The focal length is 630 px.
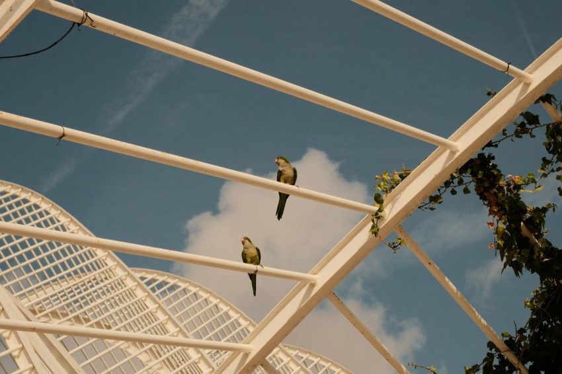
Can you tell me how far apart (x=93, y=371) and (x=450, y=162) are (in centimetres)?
497

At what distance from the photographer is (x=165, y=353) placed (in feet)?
28.3

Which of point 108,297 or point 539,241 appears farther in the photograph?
point 108,297

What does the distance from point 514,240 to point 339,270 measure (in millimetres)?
1621

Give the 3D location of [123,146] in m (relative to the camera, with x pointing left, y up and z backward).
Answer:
(0.95, 0.25, -3.80)

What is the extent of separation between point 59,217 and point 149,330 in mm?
2730

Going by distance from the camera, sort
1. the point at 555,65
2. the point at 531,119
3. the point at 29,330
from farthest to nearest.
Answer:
1. the point at 531,119
2. the point at 555,65
3. the point at 29,330

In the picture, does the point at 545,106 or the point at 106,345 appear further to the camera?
the point at 106,345

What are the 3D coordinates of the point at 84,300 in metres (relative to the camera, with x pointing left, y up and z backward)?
(2.86, -1.66, -9.10)

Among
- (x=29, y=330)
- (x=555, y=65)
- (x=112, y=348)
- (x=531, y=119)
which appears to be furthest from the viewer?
(x=112, y=348)

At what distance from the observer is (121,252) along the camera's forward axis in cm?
401

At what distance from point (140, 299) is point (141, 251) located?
5.62m

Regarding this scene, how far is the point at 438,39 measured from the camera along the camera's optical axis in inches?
177

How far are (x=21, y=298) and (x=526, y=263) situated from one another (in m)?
6.77

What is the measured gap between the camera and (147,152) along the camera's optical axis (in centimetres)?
388

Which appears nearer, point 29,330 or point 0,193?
point 29,330

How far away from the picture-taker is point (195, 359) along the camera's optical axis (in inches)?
334

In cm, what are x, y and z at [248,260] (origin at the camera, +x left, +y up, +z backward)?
(32, -73, -624)

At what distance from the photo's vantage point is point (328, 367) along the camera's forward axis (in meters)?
10.7

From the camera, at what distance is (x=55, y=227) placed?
388 inches

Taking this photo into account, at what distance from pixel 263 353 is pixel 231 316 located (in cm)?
578

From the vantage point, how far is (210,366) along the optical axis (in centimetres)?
854

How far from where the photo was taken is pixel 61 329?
3.95m
